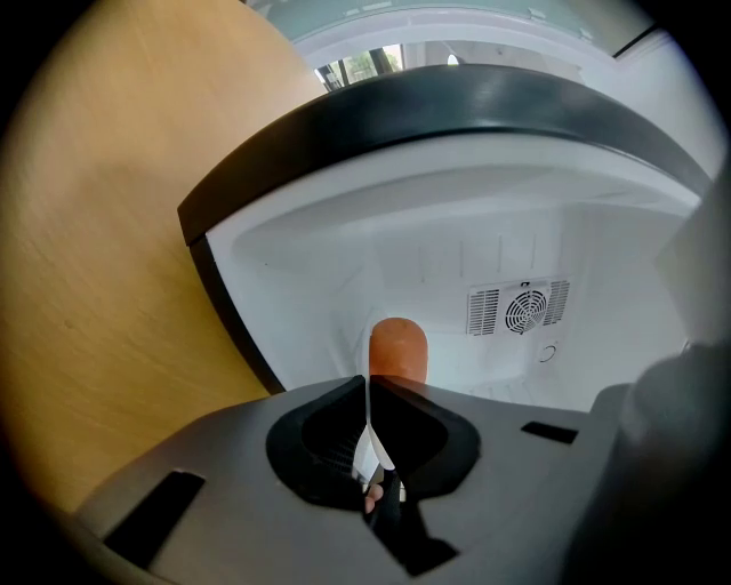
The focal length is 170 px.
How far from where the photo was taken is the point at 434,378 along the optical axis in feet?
1.113

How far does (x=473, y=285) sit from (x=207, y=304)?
31.0 centimetres

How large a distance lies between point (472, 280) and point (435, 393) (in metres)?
0.218

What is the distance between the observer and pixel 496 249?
21.3 centimetres

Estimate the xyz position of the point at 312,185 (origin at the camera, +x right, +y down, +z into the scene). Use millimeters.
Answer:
(-14, -28, 40)

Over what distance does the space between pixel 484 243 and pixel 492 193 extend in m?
0.070

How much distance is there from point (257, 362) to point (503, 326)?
350 millimetres

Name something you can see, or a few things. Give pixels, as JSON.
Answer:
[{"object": "orange-brown sausage", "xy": [399, 349]}, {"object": "plate", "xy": [368, 447]}]

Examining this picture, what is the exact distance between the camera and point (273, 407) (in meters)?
0.064

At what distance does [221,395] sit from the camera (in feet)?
0.271

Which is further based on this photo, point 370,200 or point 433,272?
point 433,272

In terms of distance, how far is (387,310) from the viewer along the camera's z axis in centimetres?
29.2

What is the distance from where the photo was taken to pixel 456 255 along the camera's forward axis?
230mm

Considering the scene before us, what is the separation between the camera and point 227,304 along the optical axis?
6.8 cm

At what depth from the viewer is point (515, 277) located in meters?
0.221

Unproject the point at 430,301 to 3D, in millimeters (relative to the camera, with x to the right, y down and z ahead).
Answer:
(103, 16, 270)

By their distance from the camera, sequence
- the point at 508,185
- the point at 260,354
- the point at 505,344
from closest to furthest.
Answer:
the point at 260,354, the point at 508,185, the point at 505,344

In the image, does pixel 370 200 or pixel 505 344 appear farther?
pixel 505 344
